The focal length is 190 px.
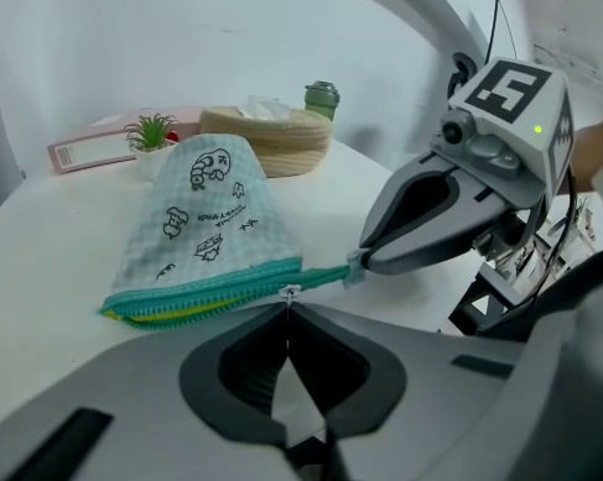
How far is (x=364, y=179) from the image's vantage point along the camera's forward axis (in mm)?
331

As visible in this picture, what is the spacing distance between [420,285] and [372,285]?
60mm

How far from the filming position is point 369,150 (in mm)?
881

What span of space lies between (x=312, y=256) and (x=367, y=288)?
57mm

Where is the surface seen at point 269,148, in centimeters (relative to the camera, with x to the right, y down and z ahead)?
(-4.4, -12.7, 23.6)

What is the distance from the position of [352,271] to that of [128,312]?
15.0 cm

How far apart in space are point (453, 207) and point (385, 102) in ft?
3.018

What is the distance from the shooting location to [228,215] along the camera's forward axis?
0.162 metres

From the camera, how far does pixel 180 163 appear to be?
0.142 metres

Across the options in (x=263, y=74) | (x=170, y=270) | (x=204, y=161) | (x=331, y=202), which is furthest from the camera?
(x=263, y=74)

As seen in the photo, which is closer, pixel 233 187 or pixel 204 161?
pixel 204 161

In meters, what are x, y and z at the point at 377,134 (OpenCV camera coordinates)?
(0.396, -0.530, 0.828)

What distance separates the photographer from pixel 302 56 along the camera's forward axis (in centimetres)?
43.5

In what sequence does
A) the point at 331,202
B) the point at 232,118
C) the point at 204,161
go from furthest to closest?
the point at 331,202
the point at 232,118
the point at 204,161

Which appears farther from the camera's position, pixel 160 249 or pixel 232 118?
pixel 232 118

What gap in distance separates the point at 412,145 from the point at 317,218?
1218 millimetres

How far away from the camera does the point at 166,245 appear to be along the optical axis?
0.398ft

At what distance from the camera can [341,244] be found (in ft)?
0.647

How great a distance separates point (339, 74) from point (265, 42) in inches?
12.10

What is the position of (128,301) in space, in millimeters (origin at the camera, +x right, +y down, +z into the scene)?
(-100, 40, 84)

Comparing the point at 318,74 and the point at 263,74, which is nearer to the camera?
the point at 263,74

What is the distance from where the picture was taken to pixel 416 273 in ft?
0.617

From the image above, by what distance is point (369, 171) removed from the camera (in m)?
0.368
